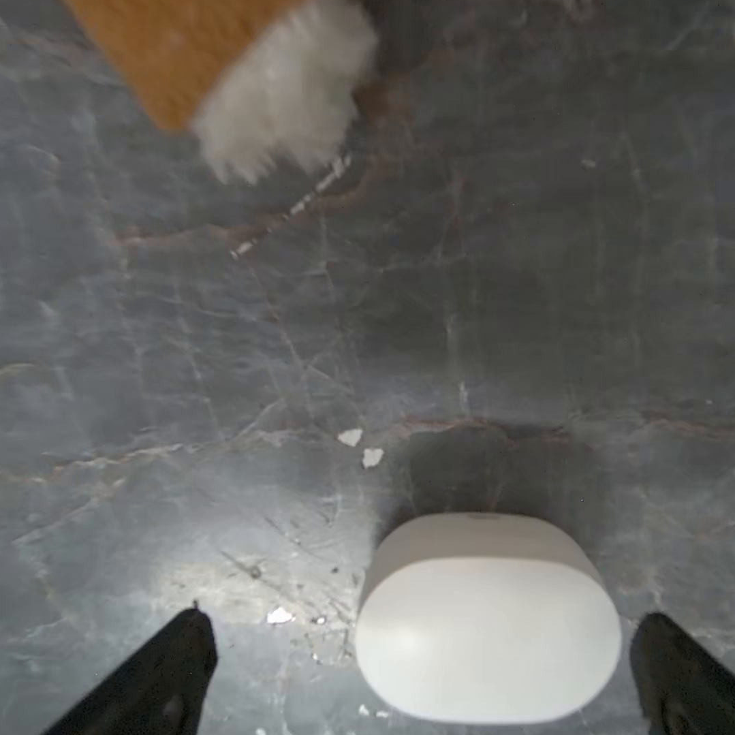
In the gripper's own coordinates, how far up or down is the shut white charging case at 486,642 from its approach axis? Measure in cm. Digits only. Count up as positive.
-0.9
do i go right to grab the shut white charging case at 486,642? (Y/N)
Y.
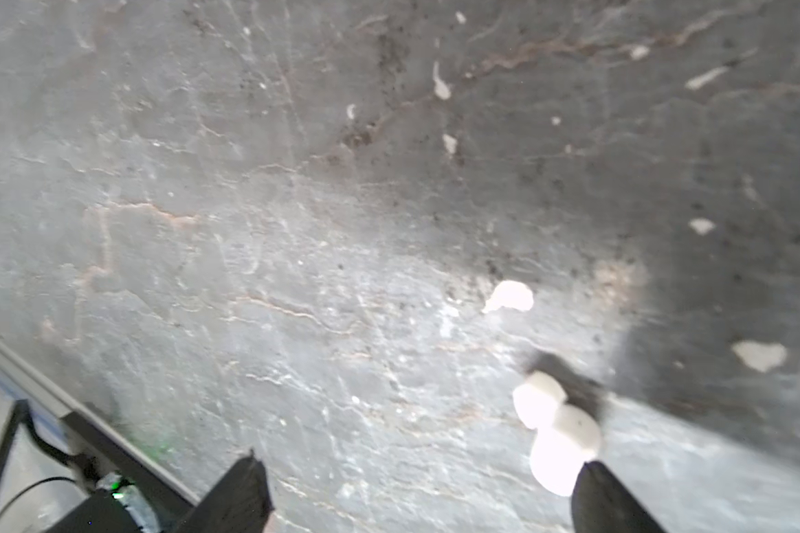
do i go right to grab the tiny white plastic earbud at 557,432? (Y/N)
Y.
